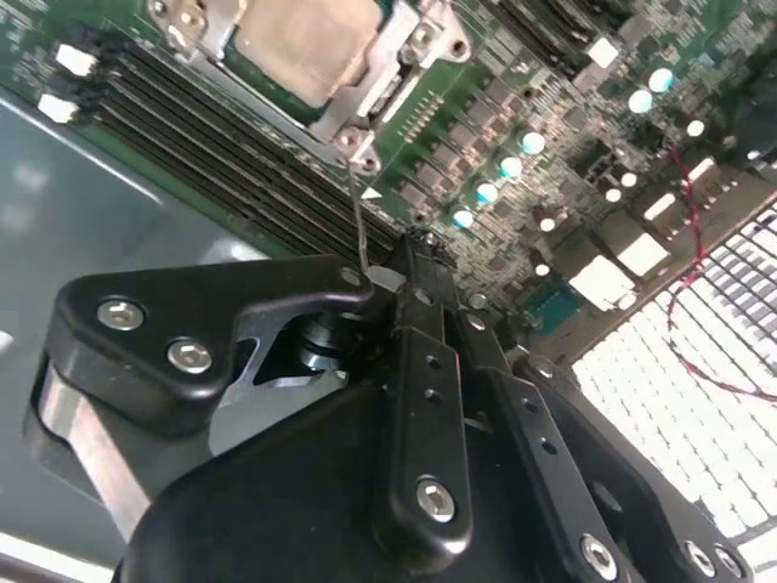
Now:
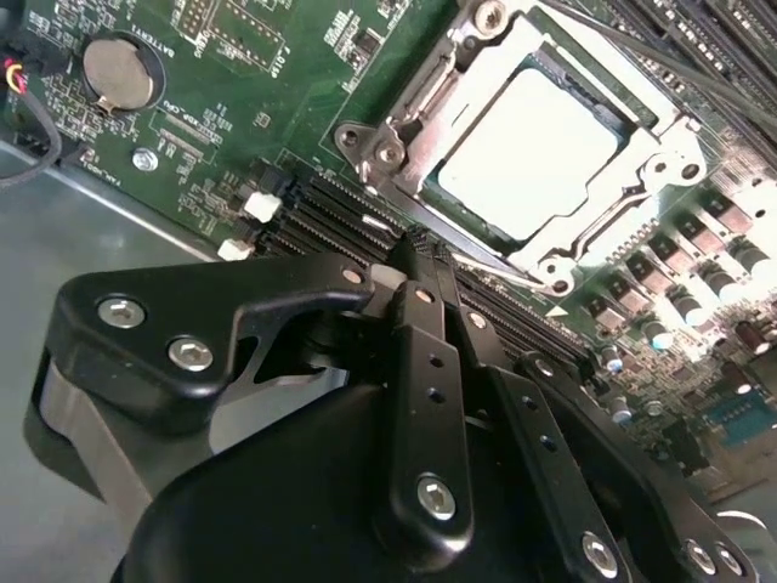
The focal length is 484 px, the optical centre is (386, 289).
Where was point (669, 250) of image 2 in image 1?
[457, 129]
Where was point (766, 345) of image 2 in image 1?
[551, 223]
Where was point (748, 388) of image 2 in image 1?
[547, 270]
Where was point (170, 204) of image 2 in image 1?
[6, 72]
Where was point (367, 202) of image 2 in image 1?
[184, 74]
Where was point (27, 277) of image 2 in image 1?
out of view
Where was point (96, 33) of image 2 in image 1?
out of view
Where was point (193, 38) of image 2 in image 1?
out of view
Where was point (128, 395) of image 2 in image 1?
on the gripper
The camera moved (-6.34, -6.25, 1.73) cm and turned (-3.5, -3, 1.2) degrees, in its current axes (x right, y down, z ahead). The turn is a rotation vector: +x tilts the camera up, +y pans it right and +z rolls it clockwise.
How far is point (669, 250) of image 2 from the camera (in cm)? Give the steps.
In image 1: (457, 129)
Lens distortion: small
Corrected for the turn = (457, 129) rotated by (3.5, 3, -1.2) degrees = (481, 92)
Parallax in x = 481 - 669 = -188 px
Pixels from centre = 481 - 386 = 95 px
Depth = (focal length * move right - pixels from centre * move ahead) / parallax = (484 * (-6.34) - 95 * 1.73) / (-188) = (-3068.56 - 164.35) / (-188) = -3232.91 / (-188) = 17.2 cm
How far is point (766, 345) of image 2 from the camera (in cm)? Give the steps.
In image 1: (551, 223)
Lens distortion: small
Corrected for the turn = (551, 223) rotated by (3.5, 3, -1.2) degrees = (580, 187)
Parallax in x = 580 - 766 = -186 px
Pixels from centre = 580 - 386 = 194 px
Depth = (focal length * move right - pixels from centre * move ahead) / parallax = (484 * (-6.34) - 194 * 1.73) / (-186) = (-3068.56 - 335.62) / (-186) = -3404.18 / (-186) = 18.3 cm
